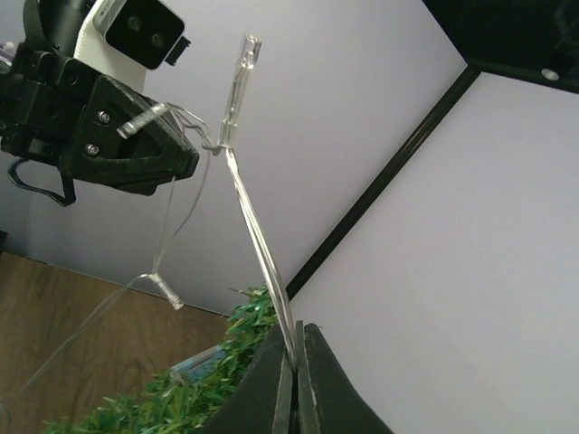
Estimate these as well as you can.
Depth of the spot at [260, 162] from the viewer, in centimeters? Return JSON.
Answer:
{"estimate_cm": 86.9}
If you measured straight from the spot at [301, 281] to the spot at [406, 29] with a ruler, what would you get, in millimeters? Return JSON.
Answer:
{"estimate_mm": 738}
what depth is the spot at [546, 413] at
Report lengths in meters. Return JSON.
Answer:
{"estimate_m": 0.556}
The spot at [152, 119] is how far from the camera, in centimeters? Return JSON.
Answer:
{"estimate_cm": 20.4}
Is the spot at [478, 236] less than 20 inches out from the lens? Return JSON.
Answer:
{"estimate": false}
